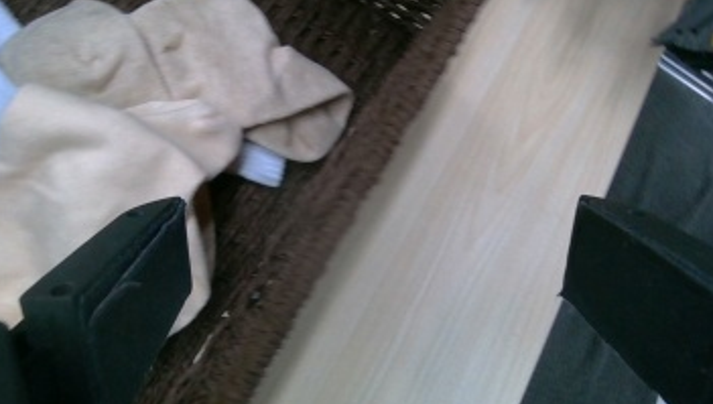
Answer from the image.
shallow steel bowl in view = no
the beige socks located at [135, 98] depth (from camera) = 21.0cm
